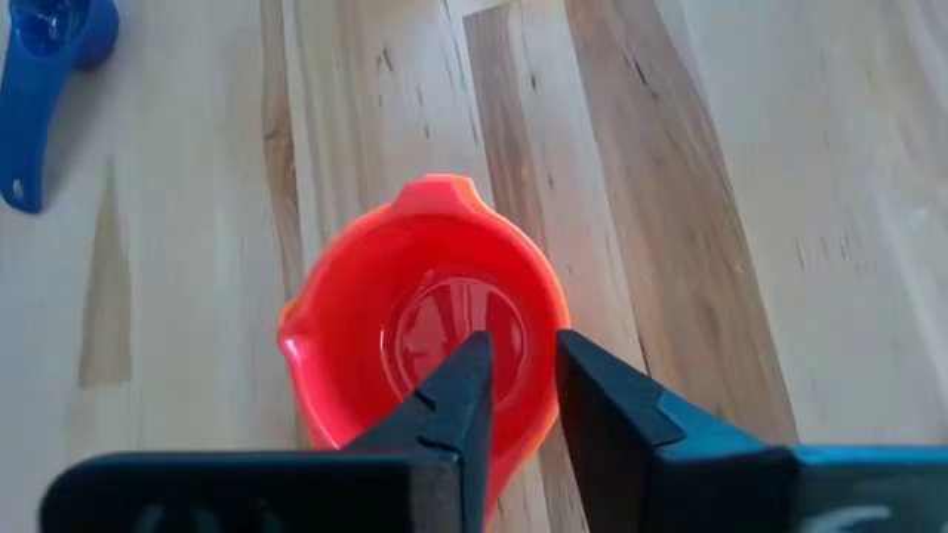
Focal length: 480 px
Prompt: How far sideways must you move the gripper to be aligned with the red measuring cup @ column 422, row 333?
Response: 3.4 centimetres to the left

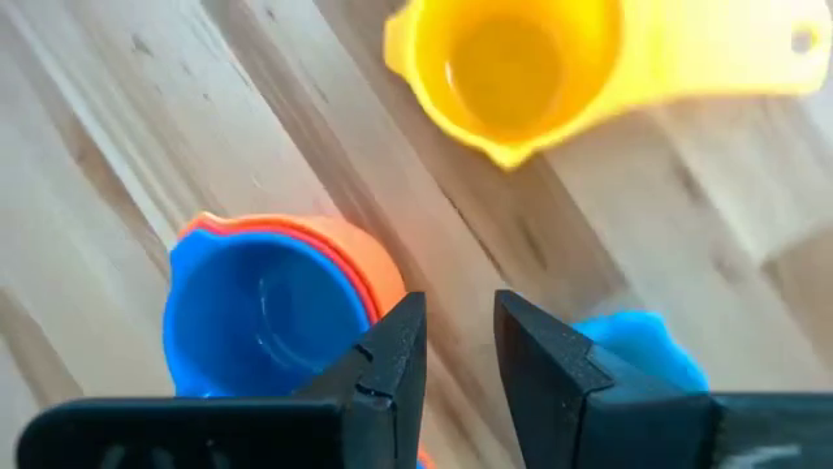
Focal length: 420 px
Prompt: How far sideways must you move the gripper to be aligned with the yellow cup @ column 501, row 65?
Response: 2.0 centimetres to the right

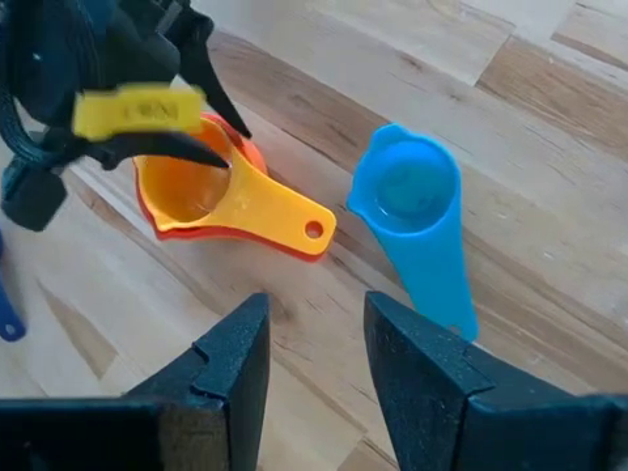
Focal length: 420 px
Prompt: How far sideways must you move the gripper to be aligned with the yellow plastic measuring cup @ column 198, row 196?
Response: 6.7 centimetres to the left

